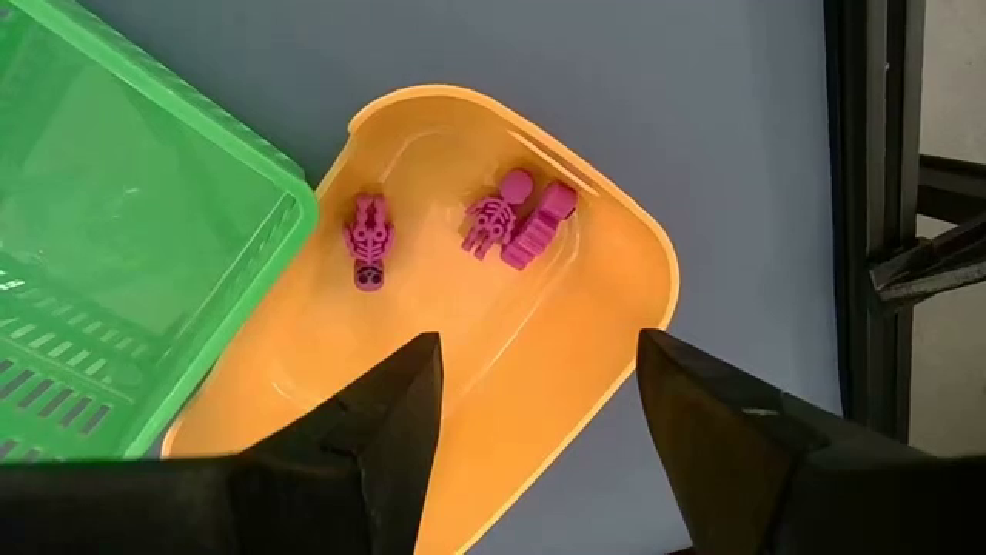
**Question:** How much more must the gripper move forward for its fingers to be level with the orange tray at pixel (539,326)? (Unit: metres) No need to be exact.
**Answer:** 0.08

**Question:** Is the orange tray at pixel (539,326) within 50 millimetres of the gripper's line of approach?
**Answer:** yes

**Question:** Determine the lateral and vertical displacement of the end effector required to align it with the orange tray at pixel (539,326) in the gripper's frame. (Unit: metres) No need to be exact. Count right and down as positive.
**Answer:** (0.01, 0.03)

